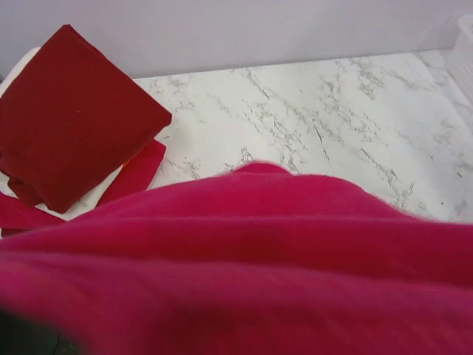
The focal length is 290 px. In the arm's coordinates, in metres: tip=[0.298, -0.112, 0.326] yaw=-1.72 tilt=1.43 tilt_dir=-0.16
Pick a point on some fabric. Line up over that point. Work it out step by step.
Fabric: pixel (76, 118)
Going straight down, the gripper lands at: (232, 304)
Error right in the image ~ -0.211 m
Error up in the image ~ 0.207 m
Image right, in the arm's axes = (cos(yaw), sin(yaw)) = (cos(-1.72), sin(-1.72)) = (-0.149, -0.989)
Image up, in the arm's axes = (-sin(yaw), cos(yaw)) = (0.989, -0.149)
Move = error right * image right + error up * image up = -0.211 * (-0.149, -0.989) + 0.207 * (0.989, -0.149) = (0.236, 0.178) m
Target = tip + move = (0.298, -0.112) + (0.236, 0.178) = (0.534, 0.066) m
Distance to move = sqrt(0.236**2 + 0.178**2) = 0.296 m
Lined up before moving (within 0.02 m)? 0.296 >= 0.02, so no
